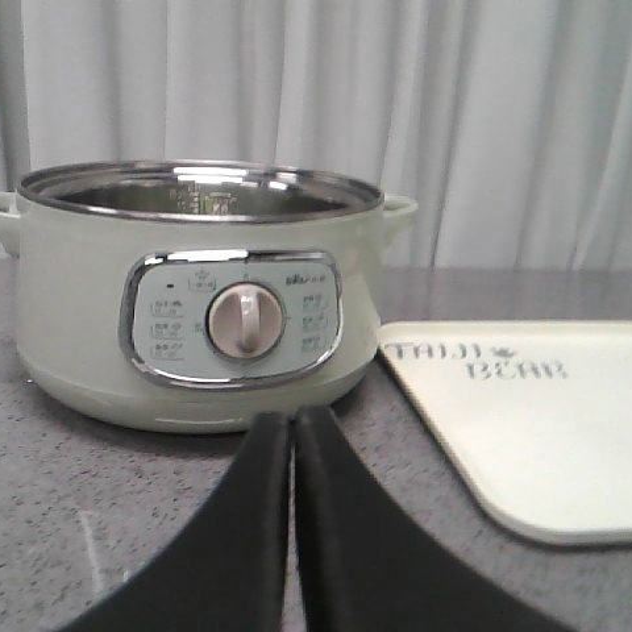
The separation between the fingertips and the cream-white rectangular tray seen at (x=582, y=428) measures 35.4 centimeters.
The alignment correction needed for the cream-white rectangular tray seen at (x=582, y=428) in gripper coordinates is 19.0 centimeters right and 16.4 centimeters down.
